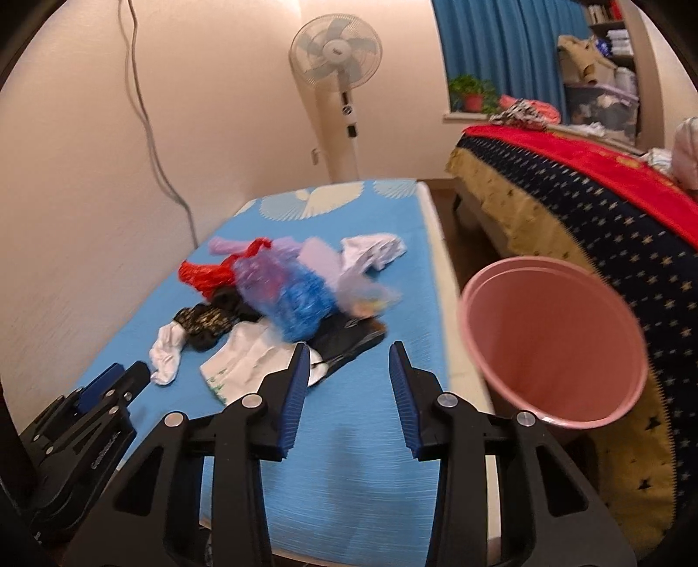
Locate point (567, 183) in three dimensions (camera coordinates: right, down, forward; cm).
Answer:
(36.2, -17.1, 30.8)

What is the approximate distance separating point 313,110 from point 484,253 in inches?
47.02

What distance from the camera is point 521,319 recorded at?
344 millimetres

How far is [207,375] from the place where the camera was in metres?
0.23

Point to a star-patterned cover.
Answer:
[589,218]

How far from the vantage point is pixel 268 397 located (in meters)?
0.08

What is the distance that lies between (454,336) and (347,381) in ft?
0.34

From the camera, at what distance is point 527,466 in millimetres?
46

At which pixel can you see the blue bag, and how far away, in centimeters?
(297, 305), 23.5 centimeters

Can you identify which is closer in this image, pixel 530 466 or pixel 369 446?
pixel 530 466

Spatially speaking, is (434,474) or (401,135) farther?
(401,135)

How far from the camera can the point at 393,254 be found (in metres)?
0.34

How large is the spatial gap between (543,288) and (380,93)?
1.45 metres

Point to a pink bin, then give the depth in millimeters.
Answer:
(554, 340), 319 millimeters

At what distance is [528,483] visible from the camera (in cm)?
4.1

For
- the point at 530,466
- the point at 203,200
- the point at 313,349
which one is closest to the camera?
the point at 530,466

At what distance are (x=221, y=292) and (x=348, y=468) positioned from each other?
0.23 metres

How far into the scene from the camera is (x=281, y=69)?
2.779 feet

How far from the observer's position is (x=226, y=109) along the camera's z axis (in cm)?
55.6

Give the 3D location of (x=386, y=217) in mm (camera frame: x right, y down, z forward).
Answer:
(67, -120, 457)
